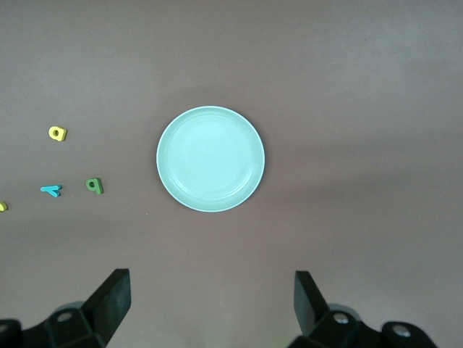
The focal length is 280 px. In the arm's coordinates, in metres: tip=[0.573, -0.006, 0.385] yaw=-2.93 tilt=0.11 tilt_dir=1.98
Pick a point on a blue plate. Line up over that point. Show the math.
Blue plate: pixel (210, 156)
Spot straight below the gripper: (221, 162)
Gap right in the picture: about -0.021 m
Gap up in the picture: about 0.014 m
Picture right, in the arm's axes = (cos(yaw), sin(yaw)) = (cos(-2.93), sin(-2.93)) = (-0.978, -0.210)
Picture up, in the arm's axes = (-sin(yaw), cos(yaw)) = (0.210, -0.978)
Move = gap right * picture right + gap up * picture up = -0.021 * (-0.978, -0.210) + 0.014 * (0.210, -0.978) = (0.023, -0.009) m
New position = tip + move = (0.573, -0.006) + (0.023, -0.009) = (0.596, -0.015) m
Distance to move = sqrt(0.023^2 + (-0.009)^2) = 0.025 m
Lined up before the move (within 0.02 m)? 0.025 >= 0.02, so no
